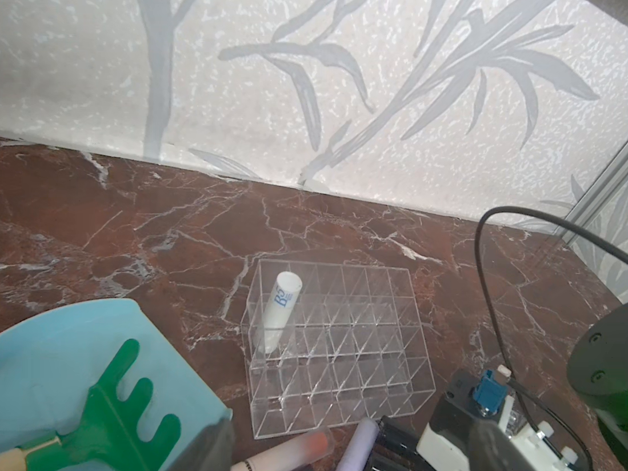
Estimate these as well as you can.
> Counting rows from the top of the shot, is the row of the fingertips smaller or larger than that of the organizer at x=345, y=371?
The row number is larger for the fingertips.
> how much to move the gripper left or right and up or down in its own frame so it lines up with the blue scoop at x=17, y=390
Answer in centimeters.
Go 20.4 cm to the left and 10.4 cm down.
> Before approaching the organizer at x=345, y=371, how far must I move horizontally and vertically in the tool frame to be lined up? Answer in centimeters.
The in-plane displacement from the gripper axis to the organizer at x=345, y=371 amounts to 0.3 cm to the left and 16.7 cm down.
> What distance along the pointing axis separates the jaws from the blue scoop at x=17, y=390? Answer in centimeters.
10.6 cm or so.
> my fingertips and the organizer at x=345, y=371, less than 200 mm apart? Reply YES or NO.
NO
